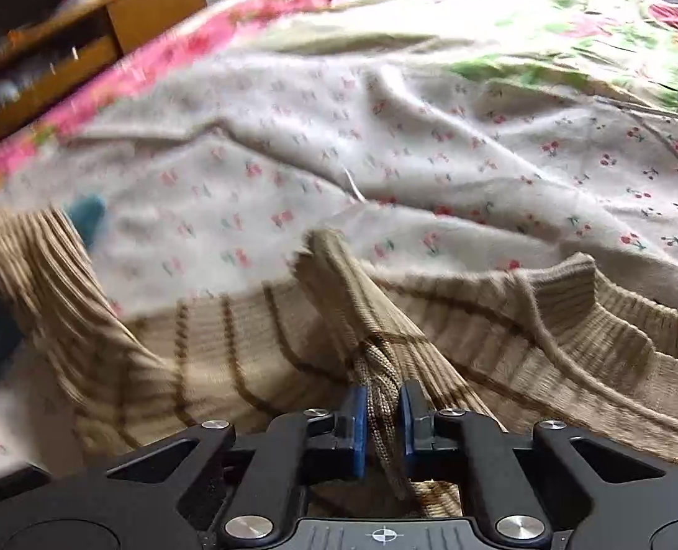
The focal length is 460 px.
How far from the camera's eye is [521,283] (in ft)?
0.668

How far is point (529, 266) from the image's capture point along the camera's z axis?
0.233 m

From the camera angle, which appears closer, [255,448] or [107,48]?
[255,448]

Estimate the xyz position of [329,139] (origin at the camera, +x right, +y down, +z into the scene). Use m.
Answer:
(-0.009, -0.110, 0.365)

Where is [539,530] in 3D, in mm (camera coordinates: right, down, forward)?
(27, 36, 52)

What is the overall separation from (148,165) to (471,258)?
29.7 centimetres

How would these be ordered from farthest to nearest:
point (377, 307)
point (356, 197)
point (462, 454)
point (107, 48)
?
1. point (107, 48)
2. point (356, 197)
3. point (377, 307)
4. point (462, 454)

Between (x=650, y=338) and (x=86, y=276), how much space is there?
314 millimetres

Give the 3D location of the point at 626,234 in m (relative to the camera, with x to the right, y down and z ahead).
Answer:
(0.158, -0.023, 0.221)

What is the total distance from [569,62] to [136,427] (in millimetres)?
470

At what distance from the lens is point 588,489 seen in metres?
0.059

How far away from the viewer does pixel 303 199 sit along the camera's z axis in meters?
0.325

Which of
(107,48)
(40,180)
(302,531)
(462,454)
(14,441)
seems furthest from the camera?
(107,48)

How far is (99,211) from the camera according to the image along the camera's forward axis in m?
0.326

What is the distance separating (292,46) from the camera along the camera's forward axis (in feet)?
1.694

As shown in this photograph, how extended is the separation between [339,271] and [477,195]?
0.468 ft

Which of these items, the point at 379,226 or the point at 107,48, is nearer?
the point at 379,226

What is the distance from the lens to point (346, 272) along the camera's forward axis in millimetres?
171

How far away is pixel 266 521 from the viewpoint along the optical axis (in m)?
0.058

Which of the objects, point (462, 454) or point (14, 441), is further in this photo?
point (14, 441)

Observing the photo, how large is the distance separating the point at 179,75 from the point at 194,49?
30.9 cm

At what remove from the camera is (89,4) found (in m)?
0.979

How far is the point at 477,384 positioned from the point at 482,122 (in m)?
0.257
